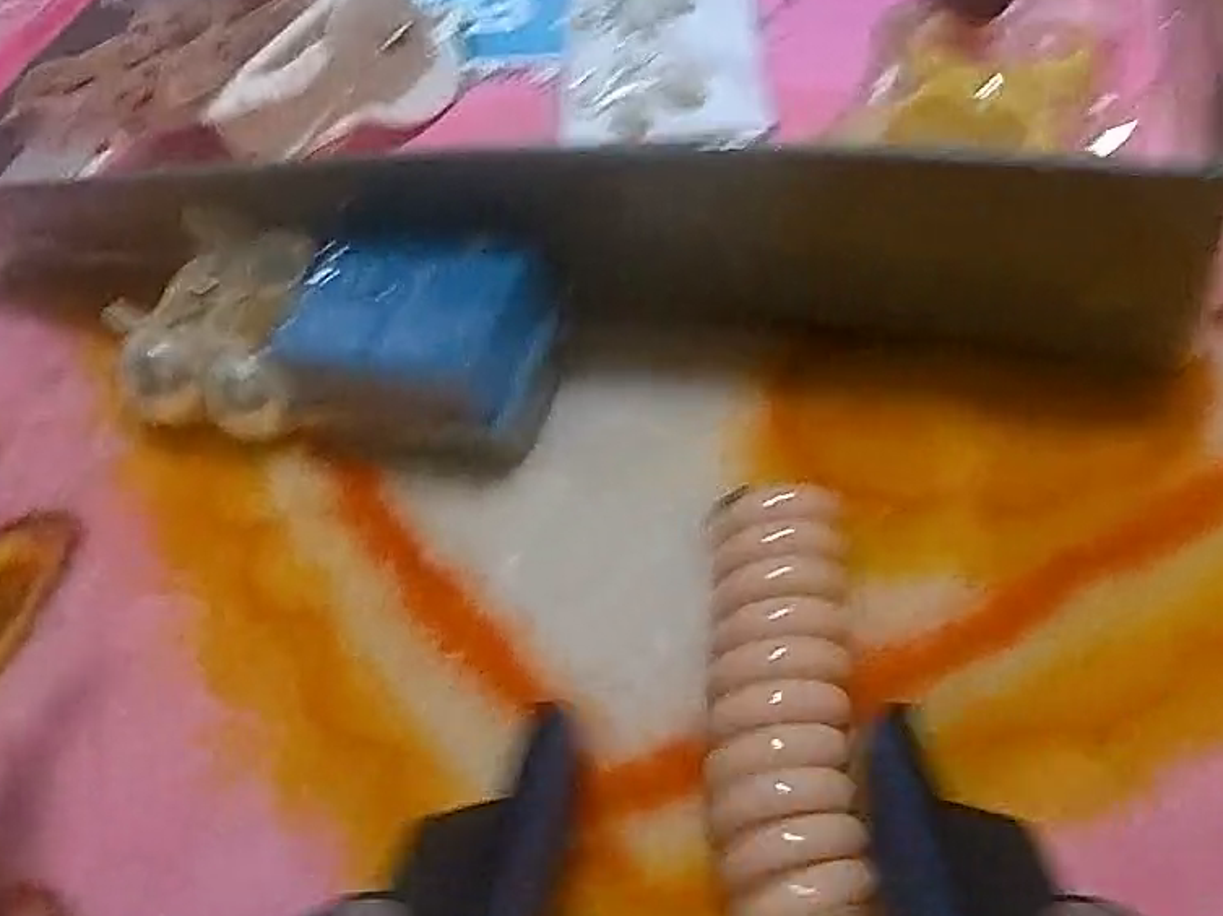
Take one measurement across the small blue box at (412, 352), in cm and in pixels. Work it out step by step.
Physical size: about 3.5 cm
Edge pixels: (402, 451), (425, 239)
Size in the image = sqrt((425 - 402)^2 + (451 - 239)^2) = 213 px
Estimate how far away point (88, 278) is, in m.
0.208
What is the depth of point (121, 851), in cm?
12.4
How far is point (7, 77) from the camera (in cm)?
34.0
